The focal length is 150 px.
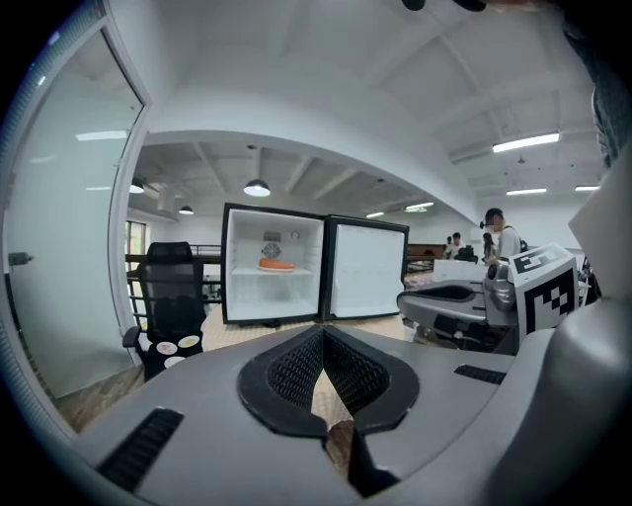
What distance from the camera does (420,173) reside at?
214.7 cm

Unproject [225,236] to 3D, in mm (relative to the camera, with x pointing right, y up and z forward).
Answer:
(-334, 52, 484)

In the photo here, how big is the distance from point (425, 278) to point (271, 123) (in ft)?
7.827

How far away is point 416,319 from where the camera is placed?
0.479 feet

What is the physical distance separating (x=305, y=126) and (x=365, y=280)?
5.492 feet

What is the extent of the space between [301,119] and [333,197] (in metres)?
3.295

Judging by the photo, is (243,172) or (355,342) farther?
(243,172)

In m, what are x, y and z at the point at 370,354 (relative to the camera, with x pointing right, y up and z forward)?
(0.026, -0.052, 0.064)

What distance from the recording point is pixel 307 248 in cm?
76.1

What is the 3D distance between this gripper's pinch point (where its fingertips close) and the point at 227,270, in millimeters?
514

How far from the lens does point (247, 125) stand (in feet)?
3.628

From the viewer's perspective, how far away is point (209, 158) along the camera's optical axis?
239.9 centimetres

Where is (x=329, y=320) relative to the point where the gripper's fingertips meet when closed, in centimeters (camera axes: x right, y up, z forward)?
(3.8, -25.0, 50.6)

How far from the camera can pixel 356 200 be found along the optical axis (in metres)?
4.619

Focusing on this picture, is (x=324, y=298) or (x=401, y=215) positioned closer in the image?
(x=324, y=298)

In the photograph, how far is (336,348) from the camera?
0.086 m

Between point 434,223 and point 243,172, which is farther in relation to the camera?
point 434,223

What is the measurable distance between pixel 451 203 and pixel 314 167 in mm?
3317

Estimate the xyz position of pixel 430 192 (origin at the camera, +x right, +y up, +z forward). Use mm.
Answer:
(2047, 1086, 2280)

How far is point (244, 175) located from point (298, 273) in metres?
3.707

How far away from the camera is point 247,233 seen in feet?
2.295

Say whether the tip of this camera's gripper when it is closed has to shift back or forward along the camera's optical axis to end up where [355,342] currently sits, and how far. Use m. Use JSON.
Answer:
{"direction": "back", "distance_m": 0.032}

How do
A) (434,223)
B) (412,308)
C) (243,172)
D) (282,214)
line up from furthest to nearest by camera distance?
(434,223) → (243,172) → (282,214) → (412,308)

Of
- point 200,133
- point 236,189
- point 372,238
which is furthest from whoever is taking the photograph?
point 236,189

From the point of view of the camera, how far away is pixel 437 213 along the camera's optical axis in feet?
13.734

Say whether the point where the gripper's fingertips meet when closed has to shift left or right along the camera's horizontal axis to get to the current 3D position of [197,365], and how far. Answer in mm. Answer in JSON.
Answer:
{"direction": "left", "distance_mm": 63}
